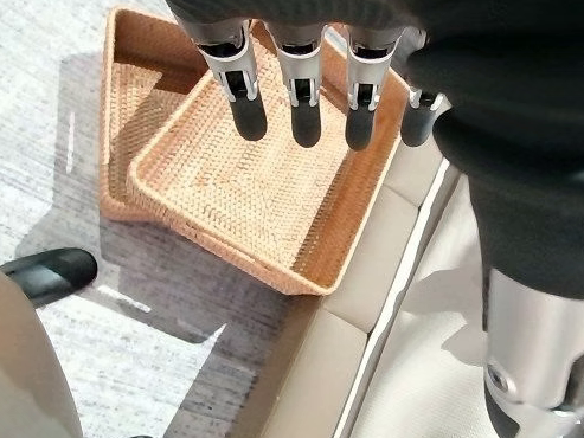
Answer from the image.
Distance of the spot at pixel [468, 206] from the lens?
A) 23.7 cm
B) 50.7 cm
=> B) 50.7 cm
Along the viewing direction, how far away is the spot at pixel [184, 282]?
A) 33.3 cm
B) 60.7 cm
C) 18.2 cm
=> B) 60.7 cm
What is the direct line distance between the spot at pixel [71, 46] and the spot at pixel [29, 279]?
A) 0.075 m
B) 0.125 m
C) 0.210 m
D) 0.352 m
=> D) 0.352 m
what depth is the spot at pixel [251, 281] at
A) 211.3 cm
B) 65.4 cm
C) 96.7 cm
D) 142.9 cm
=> B) 65.4 cm
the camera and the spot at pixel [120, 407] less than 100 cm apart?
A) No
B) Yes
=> B) Yes
